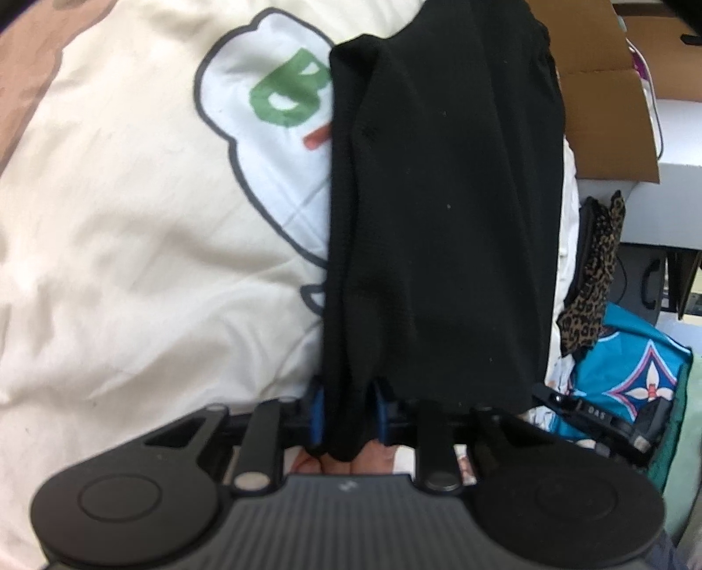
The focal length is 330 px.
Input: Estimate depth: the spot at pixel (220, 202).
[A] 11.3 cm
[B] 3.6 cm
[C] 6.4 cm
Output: [A]
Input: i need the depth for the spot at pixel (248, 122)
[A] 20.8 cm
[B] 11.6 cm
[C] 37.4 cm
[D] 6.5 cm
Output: [B]
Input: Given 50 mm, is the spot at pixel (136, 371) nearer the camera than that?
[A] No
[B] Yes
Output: [A]
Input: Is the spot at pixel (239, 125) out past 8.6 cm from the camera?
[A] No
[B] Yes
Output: [B]
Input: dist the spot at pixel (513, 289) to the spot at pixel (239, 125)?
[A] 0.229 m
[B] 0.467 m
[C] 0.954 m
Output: [A]
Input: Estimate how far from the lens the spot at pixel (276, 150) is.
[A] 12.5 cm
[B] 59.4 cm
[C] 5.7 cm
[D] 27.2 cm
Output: [A]
